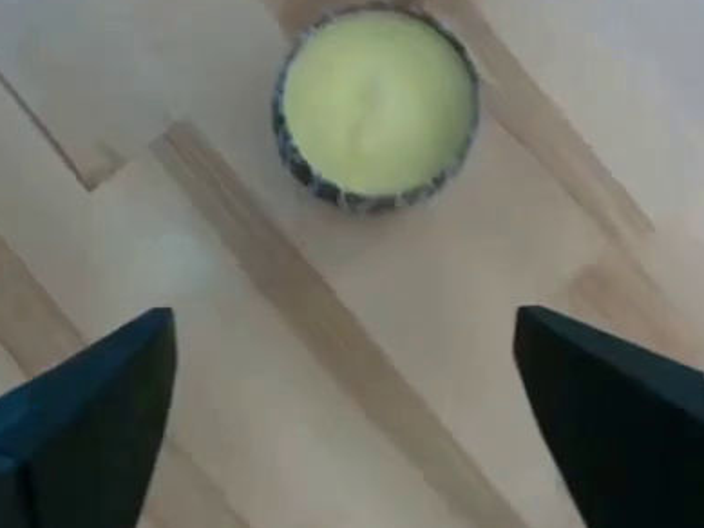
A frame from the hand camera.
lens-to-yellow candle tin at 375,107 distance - 17.3 centimeters
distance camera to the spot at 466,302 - 20.5 centimeters
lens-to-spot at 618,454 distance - 8.3 centimeters
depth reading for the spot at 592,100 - 20.9 centimeters
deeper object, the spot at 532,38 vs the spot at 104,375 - the spot at 532,38
